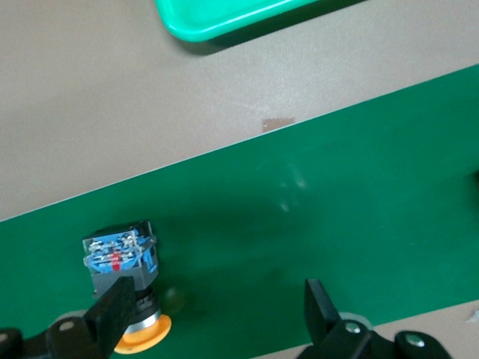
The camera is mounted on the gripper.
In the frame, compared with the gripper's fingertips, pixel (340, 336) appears lower.
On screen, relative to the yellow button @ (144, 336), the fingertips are higher.
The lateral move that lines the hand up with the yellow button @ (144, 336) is 4.7cm to the left.
